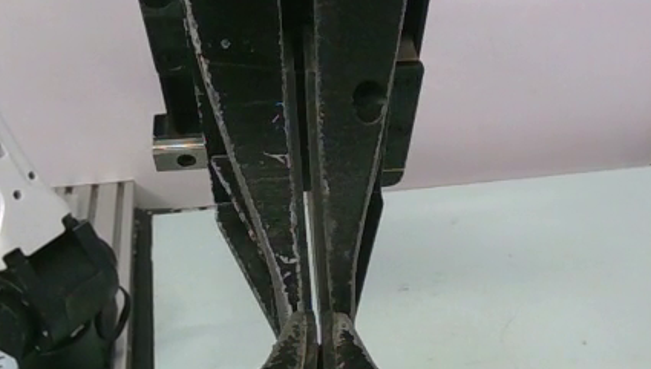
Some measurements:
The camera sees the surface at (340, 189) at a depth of 6.0 inches.
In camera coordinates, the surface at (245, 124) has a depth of 5.8 inches.
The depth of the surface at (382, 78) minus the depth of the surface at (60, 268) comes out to -11.5 inches.
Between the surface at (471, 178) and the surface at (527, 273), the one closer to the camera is the surface at (527, 273).
